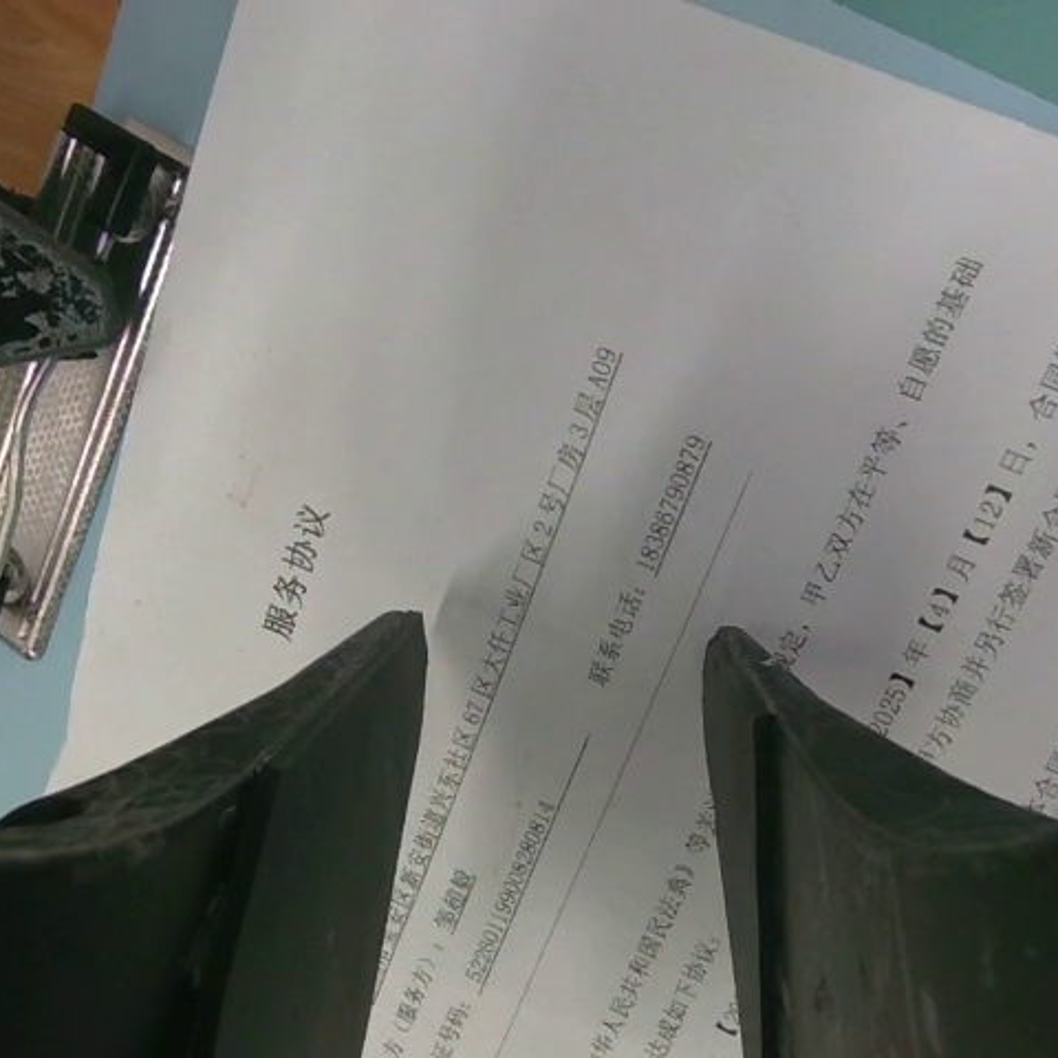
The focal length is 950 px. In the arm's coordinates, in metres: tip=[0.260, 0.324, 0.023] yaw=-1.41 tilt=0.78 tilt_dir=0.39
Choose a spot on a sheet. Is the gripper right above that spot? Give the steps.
Sheet: at (673, 340)
Where the gripper would land: (570, 627)
Error right in the picture ≈ 0.018 m
Error up in the picture ≈ 0.046 m
Picture right, in the arm's axes = (cos(yaw), sin(yaw)) = (cos(-1.41), sin(-1.41)) = (0.160, -0.987)
Picture up, in the arm's axes = (-sin(yaw), cos(yaw)) = (0.987, 0.160)
Move = error right · picture right + error up · picture up = 0.018 · (0.160, -0.987) + 0.046 · (0.987, 0.160) = (0.048, -0.010) m
Goal = tip + move = (0.260, 0.324) + (0.048, -0.010) = (0.308, 0.314) m
Distance to move = √(0.048² + (-0.010)²) = 0.049 m
Lined up (within 0.02 m)? 0.049 ≥ 0.02, so no
